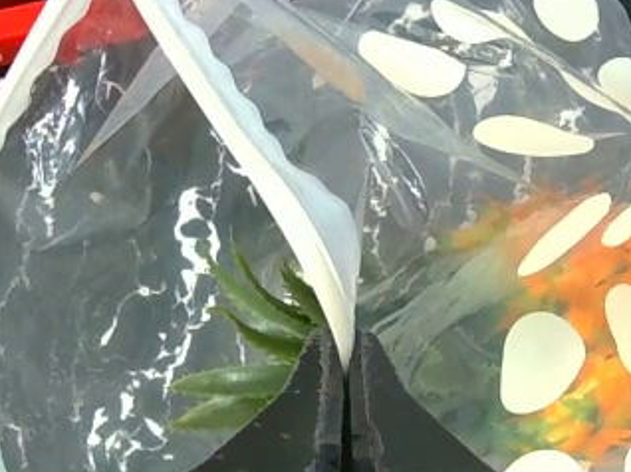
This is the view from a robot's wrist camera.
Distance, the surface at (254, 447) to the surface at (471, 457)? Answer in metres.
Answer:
0.025 m
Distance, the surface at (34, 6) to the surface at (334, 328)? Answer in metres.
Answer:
0.272 m
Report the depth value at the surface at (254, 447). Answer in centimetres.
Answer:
9.1 cm
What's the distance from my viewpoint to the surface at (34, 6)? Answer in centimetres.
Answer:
34.1 cm
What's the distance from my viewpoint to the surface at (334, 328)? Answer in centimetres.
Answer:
12.7 cm
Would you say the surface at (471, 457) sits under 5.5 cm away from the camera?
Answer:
Nope
